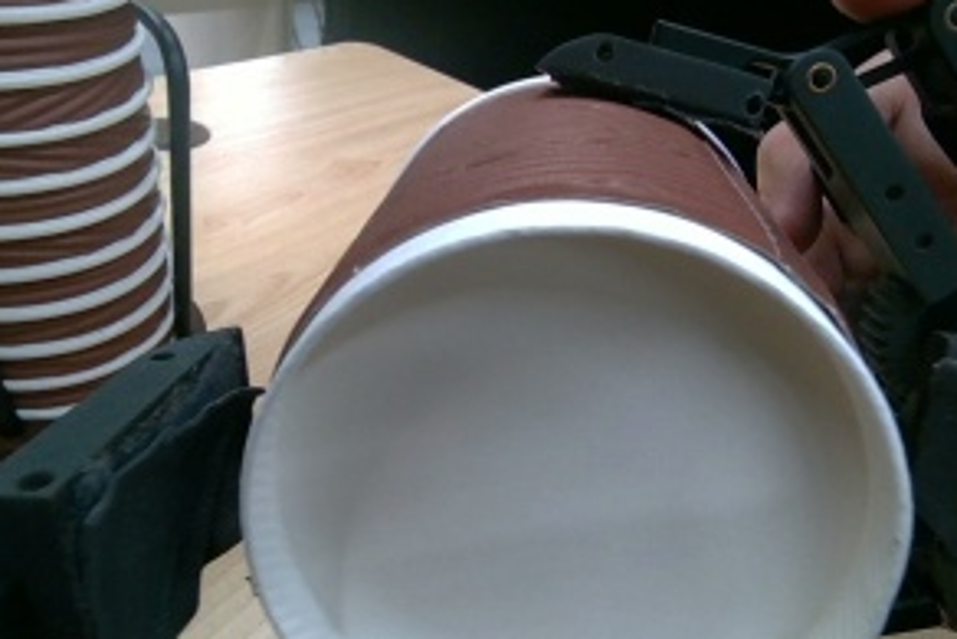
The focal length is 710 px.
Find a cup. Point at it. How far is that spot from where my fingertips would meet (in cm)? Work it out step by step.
Where the fingertips would meet: at (572, 388), depth ≈ 11.2 cm
Cup: at (467, 391), depth ≈ 6.6 cm
Ahead = object depth − fingertip depth = 6.6 − 11.2 = -4.6 cm
Right of the fingertips ≈ -1.4 cm
Down from the fingertips ≈ -0.2 cm
Distance = √(ahead² + right² + down²) = √((-4.6)² + (-1.4)² + (-0.2)²) = 4.8 cm
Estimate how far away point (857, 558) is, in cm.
8.0
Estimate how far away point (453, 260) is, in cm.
6.0
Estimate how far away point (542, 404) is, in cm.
6.6
